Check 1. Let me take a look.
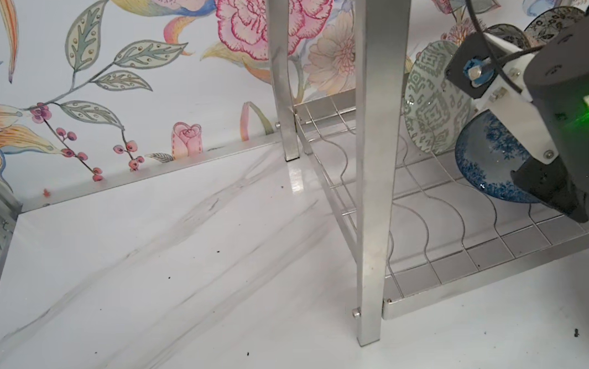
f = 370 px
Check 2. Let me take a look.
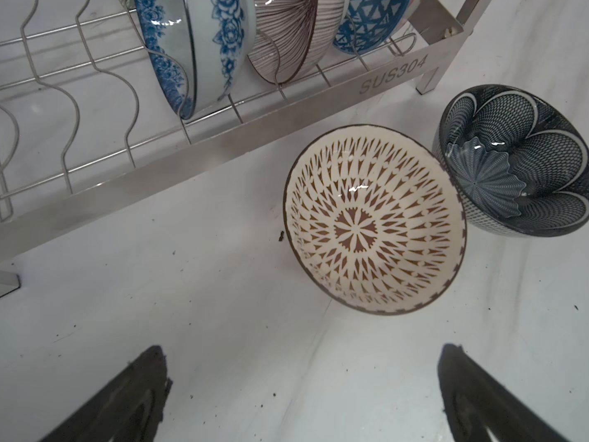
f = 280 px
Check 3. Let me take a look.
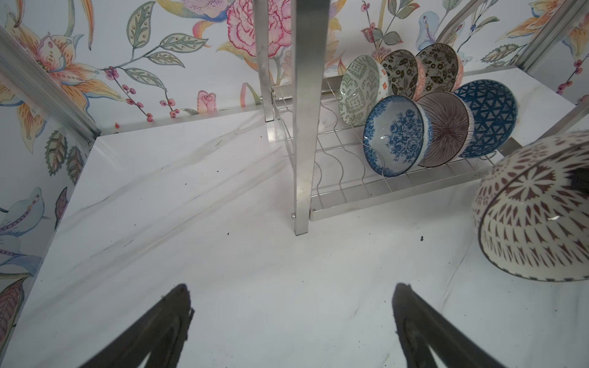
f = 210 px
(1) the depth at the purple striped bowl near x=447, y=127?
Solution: about 350 millimetres
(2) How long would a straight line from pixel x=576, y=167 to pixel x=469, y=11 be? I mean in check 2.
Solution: about 135 millimetres
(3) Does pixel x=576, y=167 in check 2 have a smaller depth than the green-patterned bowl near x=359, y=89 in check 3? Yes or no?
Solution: yes
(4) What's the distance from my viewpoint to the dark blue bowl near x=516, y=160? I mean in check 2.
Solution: about 226 millimetres
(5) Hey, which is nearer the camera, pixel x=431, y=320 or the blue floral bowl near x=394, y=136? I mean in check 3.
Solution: pixel x=431, y=320
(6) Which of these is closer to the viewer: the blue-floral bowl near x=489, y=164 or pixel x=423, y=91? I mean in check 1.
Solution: the blue-floral bowl near x=489, y=164
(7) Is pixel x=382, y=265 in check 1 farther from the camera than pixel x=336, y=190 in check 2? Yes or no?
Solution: yes
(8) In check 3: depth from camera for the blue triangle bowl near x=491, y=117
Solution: about 316 millimetres
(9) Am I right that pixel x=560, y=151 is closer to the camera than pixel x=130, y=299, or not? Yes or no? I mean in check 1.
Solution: yes
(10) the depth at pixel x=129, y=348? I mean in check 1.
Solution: about 374 millimetres
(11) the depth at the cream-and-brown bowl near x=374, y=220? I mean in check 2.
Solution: about 213 millimetres
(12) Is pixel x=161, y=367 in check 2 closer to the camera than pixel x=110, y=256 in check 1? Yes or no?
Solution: yes
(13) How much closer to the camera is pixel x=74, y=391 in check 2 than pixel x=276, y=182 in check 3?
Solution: 205 millimetres
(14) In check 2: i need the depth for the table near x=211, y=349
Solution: about 193 millimetres
